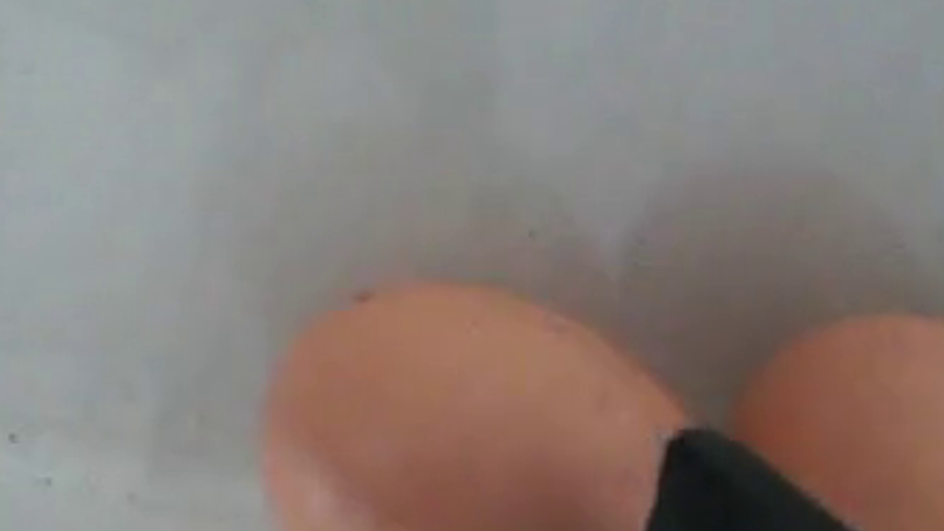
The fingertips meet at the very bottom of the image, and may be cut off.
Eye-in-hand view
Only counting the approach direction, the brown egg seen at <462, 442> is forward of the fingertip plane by 1.6 cm.
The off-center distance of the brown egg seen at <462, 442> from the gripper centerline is 1.9 cm right.
